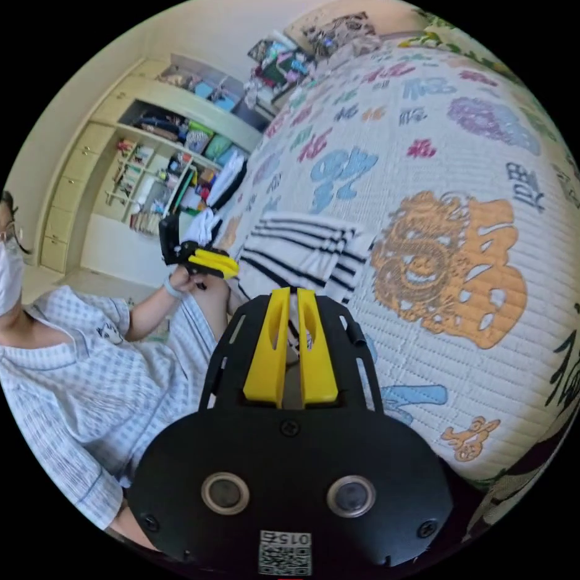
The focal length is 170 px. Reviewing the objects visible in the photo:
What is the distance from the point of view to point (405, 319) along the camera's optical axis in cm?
16.2

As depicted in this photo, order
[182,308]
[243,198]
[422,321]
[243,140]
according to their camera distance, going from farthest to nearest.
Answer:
[243,140]
[243,198]
[182,308]
[422,321]

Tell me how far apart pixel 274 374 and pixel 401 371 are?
157 millimetres

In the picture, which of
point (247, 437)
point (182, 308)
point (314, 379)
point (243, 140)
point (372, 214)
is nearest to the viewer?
point (247, 437)

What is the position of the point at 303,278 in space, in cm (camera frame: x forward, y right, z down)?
(28.6, 2.3, -1.9)

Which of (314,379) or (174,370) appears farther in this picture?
(174,370)

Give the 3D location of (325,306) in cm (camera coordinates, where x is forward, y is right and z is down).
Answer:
(10.0, 2.1, 1.0)

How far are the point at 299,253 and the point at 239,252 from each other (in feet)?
0.90

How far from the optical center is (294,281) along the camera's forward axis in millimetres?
298

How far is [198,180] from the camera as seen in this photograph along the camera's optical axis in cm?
213.4

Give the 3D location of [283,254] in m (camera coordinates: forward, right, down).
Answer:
(0.348, -0.014, -0.072)

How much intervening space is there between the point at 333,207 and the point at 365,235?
0.09m

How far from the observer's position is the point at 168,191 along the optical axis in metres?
1.93

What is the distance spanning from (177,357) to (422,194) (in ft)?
1.91

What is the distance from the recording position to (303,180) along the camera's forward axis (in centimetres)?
36.7

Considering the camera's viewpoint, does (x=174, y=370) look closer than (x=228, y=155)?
Yes

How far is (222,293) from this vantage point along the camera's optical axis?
23.13 inches

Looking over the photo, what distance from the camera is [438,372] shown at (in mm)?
120

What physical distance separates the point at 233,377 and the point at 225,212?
3.090 ft

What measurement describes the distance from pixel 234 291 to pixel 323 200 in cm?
44.9

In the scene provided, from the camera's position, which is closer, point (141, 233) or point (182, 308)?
point (182, 308)

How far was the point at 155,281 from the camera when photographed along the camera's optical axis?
2.56 m

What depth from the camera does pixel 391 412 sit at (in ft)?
0.46
